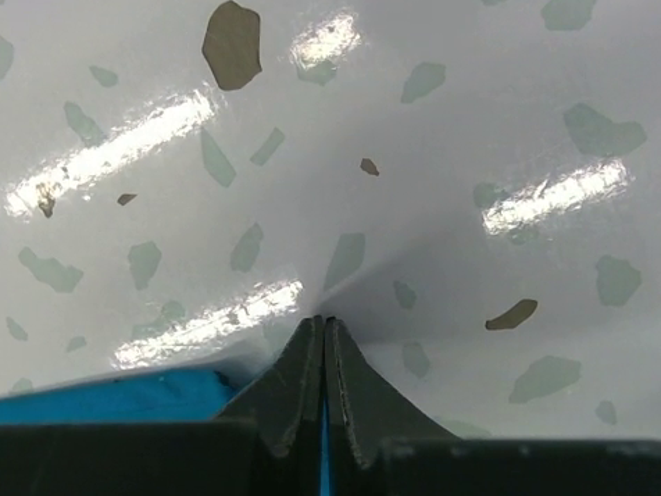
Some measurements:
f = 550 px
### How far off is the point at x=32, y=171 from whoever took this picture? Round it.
15 cm from the camera.

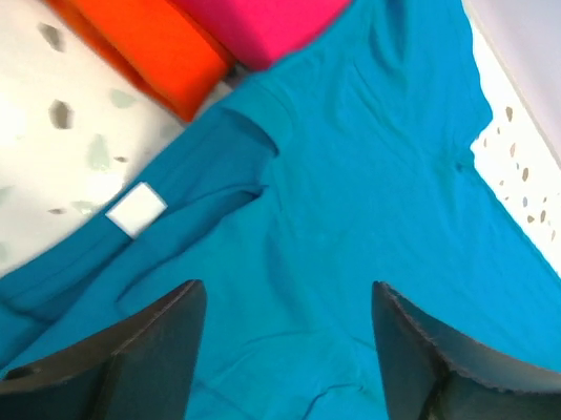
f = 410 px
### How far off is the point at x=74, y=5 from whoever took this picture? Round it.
20 cm from the camera.

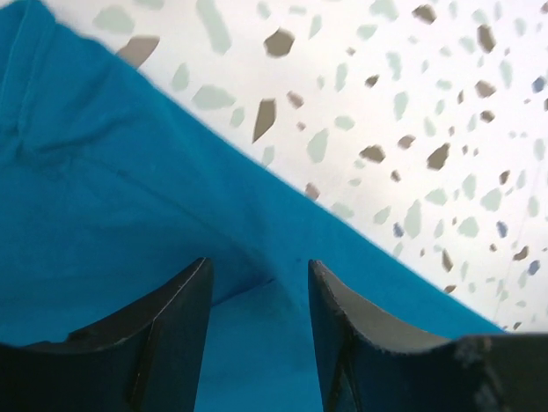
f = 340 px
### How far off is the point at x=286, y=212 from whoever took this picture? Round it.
20 cm from the camera.

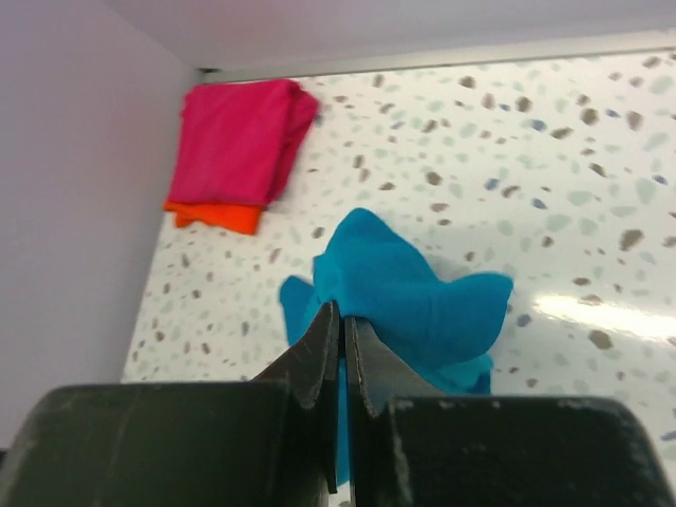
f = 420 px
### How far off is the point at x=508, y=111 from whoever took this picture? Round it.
48 cm from the camera.

